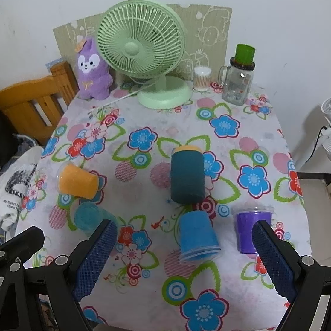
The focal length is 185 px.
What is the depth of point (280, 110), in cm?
69.6
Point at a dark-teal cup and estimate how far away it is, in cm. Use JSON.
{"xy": [187, 176], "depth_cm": 34.1}
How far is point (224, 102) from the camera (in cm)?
53.8
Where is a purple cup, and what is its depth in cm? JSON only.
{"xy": [245, 231], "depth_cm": 29.3}
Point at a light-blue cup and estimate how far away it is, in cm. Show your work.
Pixel: (199, 236)
Edges: (179, 236), (216, 234)
Span in the image = √((216 - 179)² + (236 - 234)²) = 37 px
Physical span ≈ 6.0 cm
Distance = focal length · physical span / span in the image = 185 · 6.0 / 37 = 30.0 cm
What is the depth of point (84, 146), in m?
0.45
